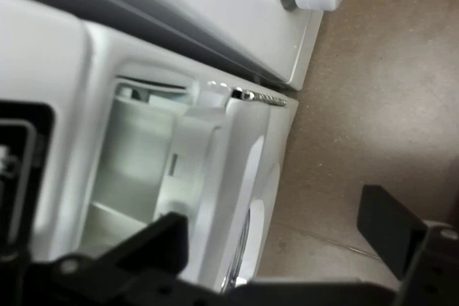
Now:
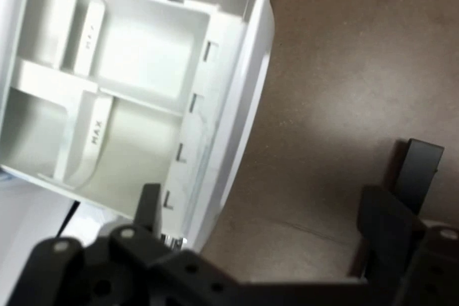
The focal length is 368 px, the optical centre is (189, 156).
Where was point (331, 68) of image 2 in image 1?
[395, 80]
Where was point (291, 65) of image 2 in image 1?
[348, 78]
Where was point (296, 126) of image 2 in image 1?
[353, 143]
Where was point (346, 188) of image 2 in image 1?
[411, 211]
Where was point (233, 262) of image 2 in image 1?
hidden
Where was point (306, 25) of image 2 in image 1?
[366, 33]
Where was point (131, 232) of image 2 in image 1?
on the gripper
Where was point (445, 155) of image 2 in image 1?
out of view
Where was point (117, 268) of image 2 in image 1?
on the gripper
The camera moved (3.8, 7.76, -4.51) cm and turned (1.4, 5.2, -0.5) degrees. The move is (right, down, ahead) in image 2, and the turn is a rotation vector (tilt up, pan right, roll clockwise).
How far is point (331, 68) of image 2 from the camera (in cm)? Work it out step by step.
In image 1: (395, 80)
Lens distortion: small
With the camera's turn undone = (395, 80) rotated by (-1.4, -5.2, 0.5) degrees = (353, 94)
Parallax in y = 94 - 68 = 26 px
Pixels from centre = 94 - 156 = -62 px
Depth = (focal length * move down - pixels from centre * move ahead) / parallax = (368 * 7.76 - (-62) * (-4.51)) / 26 = (2855.68 - 279.62) / 26 = 2576.06 / 26 = 99.1 cm
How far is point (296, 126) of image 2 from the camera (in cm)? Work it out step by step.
In image 1: (353, 143)
Lens distortion: small
With the camera's turn undone = (353, 143) rotated by (-1.4, -5.2, 0.5) degrees = (314, 154)
Parallax in y = 154 - 126 = 28 px
Pixels from centre = 154 - 156 = -2 px
Depth = (focal length * move down - pixels from centre * move ahead) / parallax = (368 * 7.76 - (-2) * (-4.51)) / 28 = (2855.68 - 9.02) / 28 = 2846.66 / 28 = 101.7 cm
